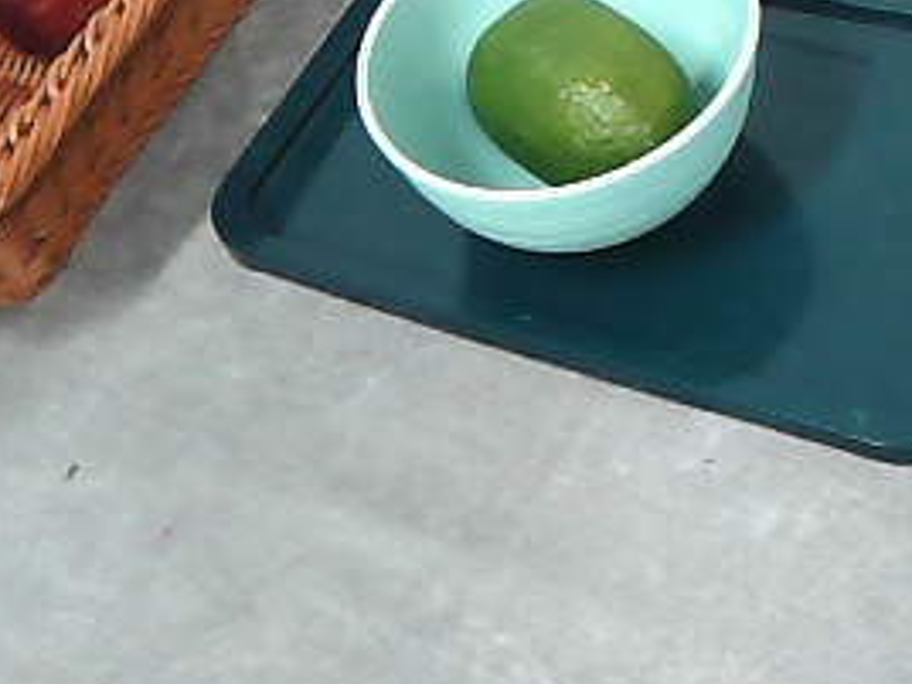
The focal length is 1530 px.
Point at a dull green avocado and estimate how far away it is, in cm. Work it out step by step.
Location: (580, 90)
Endpoints: (510, 151), (635, 26)
Span in pixels = sqrt((635 - 510)^2 + (151 - 26)^2) = 177 px
True span ≈ 5.2 cm
Distance = focal length * true span / span in pixels = 1530 * 5.2 / 177 = 44.9 cm
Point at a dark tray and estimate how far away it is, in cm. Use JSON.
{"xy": [852, 287], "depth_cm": 44.7}
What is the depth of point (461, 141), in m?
0.472
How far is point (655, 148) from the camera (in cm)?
43.7
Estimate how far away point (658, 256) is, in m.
0.469
